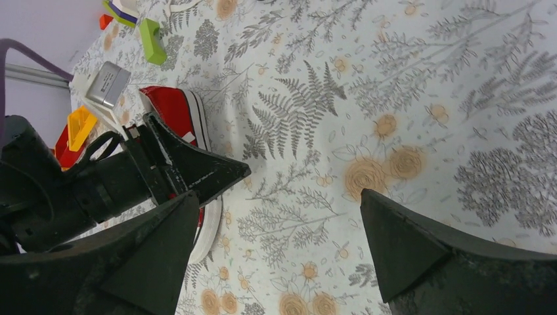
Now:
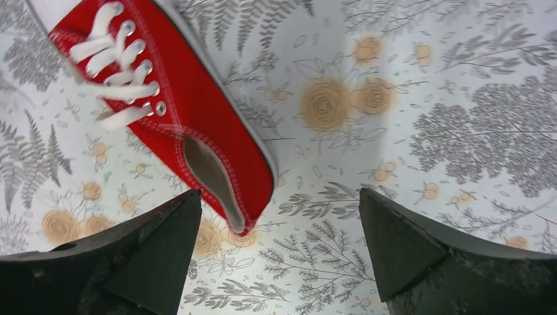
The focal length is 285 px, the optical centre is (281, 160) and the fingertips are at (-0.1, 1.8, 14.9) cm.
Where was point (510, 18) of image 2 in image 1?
[521, 50]
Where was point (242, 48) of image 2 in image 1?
[296, 153]
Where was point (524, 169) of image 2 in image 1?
out of view
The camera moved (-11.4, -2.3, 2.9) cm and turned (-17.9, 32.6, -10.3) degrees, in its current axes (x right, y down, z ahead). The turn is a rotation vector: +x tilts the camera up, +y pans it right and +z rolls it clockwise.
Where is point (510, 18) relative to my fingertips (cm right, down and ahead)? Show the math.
In image 1: (521, 50)
Lens distortion: small
Corrected for the turn = (521, 50) rotated by (17.9, -32.6, 10.3) degrees = (353, 6)
Shift in x = 353 − 510 = -157 px
Pixels from centre = 353 − 281 = 72 px
Depth = (focal length × move right − pixels from centre × move ahead) / shift = (285 × (-11.4) − 72 × 2.9) / (-157) = (-3249 − 208.8) / (-157) = -3457.8 / (-157) = 22.0 cm
Right of the camera ≈ 17.9 cm
Down from the camera ≈ -11.2 cm
From the fingertips = (right, down, depth) − fingertips = (17.9, -11.2, 22.0) − (-0.1, 1.8, 14.9) = (18.0, -13.0, 7.1) cm
Between the fingers? no
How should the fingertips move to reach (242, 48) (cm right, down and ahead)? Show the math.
In image 1: (296, 153)
Lens distortion: small
Corrected for the turn = (296, 153) rotated by (17.9, -32.6, 10.3) degrees = (125, 36)
Shift in x = 125 − 242 = -117 px
Pixels from centre = 125 − 281 = -156 px
Depth = (focal length × move right − pixels from centre × move ahead) / shift = (285 × (-11.4) − (-156) × 2.9) / (-117) = (-3249 − (-452.4)) / (-117) = -2796.6 / (-117) = 23.9 cm
Right of the camera = (x − centre x) × depth / focal length = (242 − 281) × 23.9 / 285 = -3.3 cm
Down from the camera = (y − centre y) × depth / focal length = (48 − 160) × 23.9 / 285 = -9.4 cm
From the fingertips = (right, down, depth) − fingertips = (-3.3, -9.4, 23.9) − (-0.1, 1.8, 14.9) = (-3.2, -11.2, 9.0) cm
Between the fingers? no
